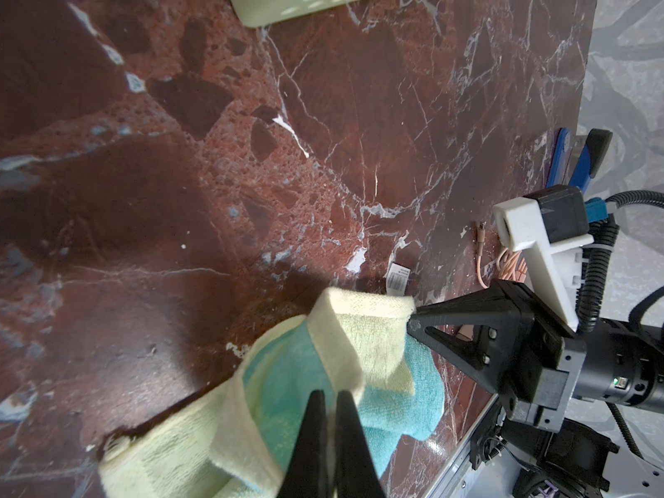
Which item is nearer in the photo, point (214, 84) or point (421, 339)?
point (214, 84)

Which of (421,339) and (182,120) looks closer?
(182,120)

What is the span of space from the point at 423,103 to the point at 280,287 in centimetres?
17.0

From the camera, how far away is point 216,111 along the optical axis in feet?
0.415

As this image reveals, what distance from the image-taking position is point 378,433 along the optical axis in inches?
7.24

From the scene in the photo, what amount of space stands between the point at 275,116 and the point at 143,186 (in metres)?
0.069

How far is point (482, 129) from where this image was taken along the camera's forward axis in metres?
0.282

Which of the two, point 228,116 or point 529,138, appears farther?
point 529,138

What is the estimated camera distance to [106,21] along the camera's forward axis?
0.099 metres

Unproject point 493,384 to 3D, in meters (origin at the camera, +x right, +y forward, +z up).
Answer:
(0.124, 0.212, -0.097)

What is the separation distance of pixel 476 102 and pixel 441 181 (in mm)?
84

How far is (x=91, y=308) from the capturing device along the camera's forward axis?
4.40 inches

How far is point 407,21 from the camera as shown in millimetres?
189

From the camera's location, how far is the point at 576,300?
0.634ft

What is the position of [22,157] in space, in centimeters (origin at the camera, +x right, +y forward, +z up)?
(-10.2, 9.3, 2.8)

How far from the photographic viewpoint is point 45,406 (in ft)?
0.357

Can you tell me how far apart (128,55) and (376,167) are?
14.2cm
